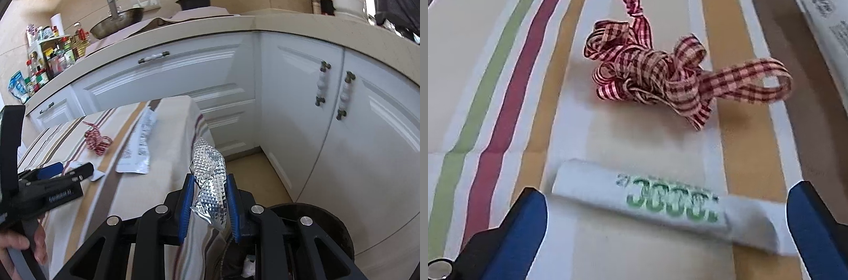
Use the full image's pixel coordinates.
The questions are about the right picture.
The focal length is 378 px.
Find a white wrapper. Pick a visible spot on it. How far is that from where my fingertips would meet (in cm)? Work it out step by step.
Where the fingertips would meet: pixel (665, 193), depth ~ 13.1 cm
White wrapper: pixel (667, 205), depth ~ 12.8 cm
Ahead = object depth - fingertip depth = 12.8 - 13.1 = -0.3 cm
Right of the fingertips ~ 0.1 cm
Down from the fingertips ~ 0.4 cm
Total distance = sqrt(ahead**2 + right**2 + down**2) = sqrt((-0.3)**2 + 0.1**2 + 0.4**2) = 0.5 cm
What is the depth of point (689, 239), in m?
0.13
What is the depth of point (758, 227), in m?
0.12
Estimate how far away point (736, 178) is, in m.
0.15
